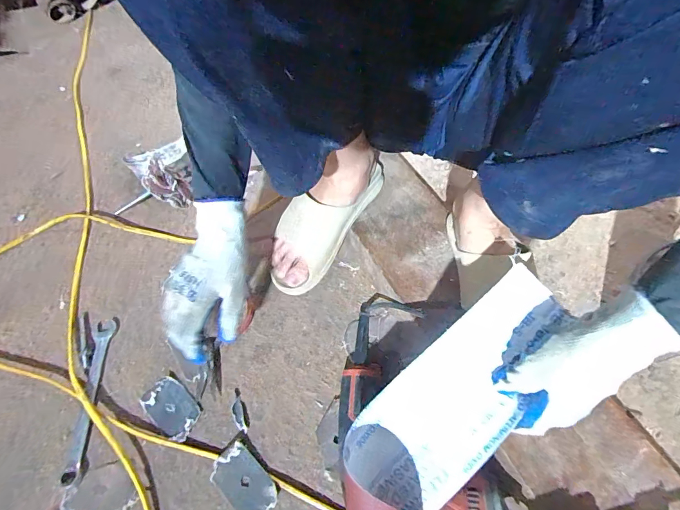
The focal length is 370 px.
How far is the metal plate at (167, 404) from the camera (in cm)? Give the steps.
Edges: (145, 393), (188, 436)
Actual size across the view ≈ 7.1 cm
Size in pixels = √((188 − 145)² + (436 − 393)²) = 61 px
Depth = focal length × actual size ÷ size in pixels = 370 × 7.1 ÷ 61 = 43.1 cm
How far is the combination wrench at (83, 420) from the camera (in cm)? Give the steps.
Edges: (107, 321), (63, 486)
Actual size across the view ≈ 20.3 cm
Size in pixels = √((107 − 63)² + (486 − 321)²) = 171 px
Depth = focal length × actual size ÷ size in pixels = 370 × 20.3 ÷ 171 = 43.9 cm
